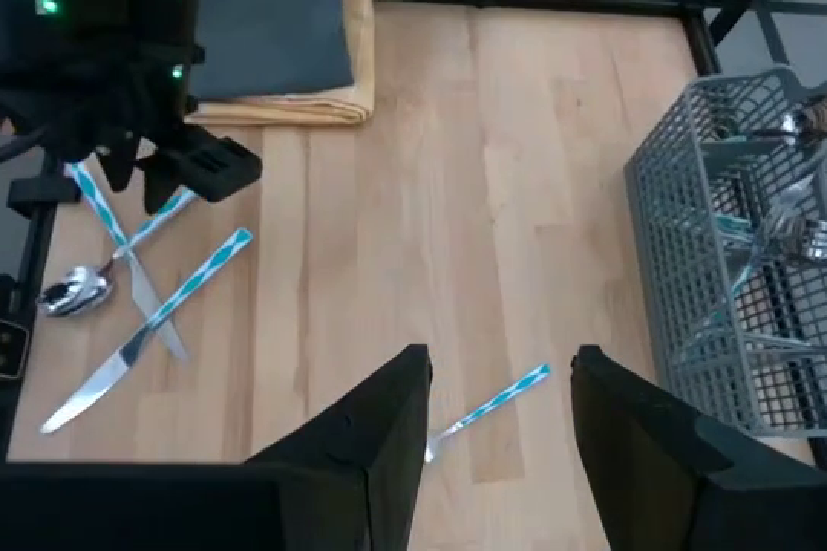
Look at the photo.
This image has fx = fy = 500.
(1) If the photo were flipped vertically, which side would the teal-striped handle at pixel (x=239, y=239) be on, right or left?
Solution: Left.
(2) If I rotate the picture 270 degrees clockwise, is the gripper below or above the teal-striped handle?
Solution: Above.
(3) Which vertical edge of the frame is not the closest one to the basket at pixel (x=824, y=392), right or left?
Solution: Left.
